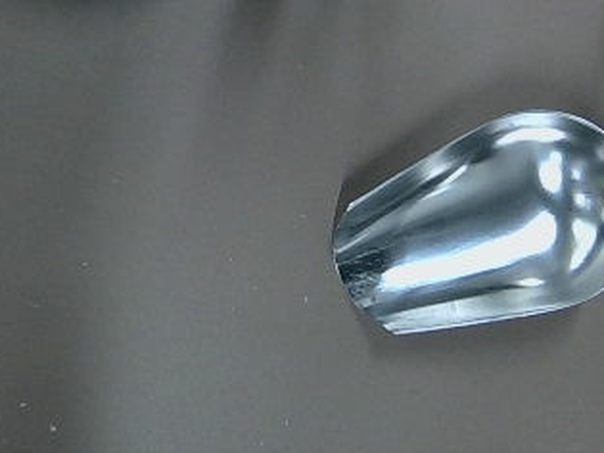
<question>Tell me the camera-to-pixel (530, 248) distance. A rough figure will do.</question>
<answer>Around 46 centimeters.</answer>
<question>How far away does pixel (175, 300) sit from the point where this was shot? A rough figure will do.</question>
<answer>Around 46 centimeters.</answer>
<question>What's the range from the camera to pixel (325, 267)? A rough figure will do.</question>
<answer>Around 47 centimeters.</answer>
